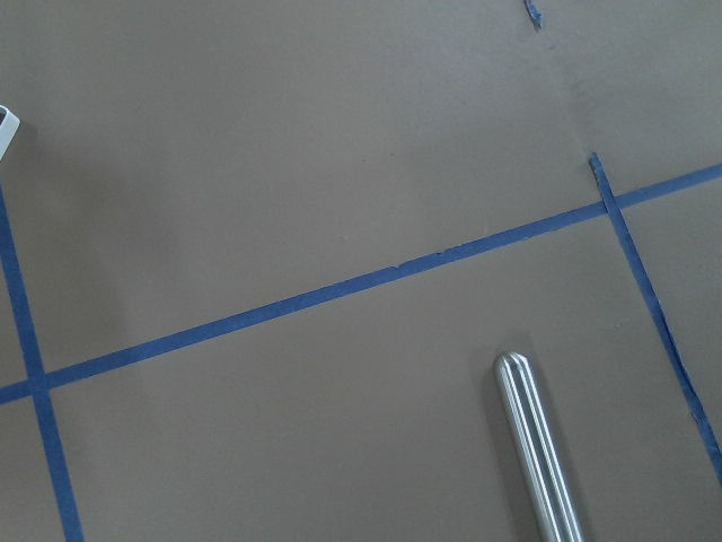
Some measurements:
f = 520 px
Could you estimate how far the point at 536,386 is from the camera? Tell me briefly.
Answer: The point at 536,386 sits 35.0 cm from the camera.
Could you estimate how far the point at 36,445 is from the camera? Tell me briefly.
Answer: The point at 36,445 sits 31.3 cm from the camera.
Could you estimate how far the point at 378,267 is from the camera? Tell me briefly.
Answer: The point at 378,267 sits 35.7 cm from the camera.
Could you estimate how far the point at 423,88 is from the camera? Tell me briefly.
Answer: The point at 423,88 sits 38.5 cm from the camera.
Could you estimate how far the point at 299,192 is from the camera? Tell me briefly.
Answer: The point at 299,192 sits 36.1 cm from the camera.
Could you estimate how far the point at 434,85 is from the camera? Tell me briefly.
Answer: The point at 434,85 sits 38.7 cm from the camera.
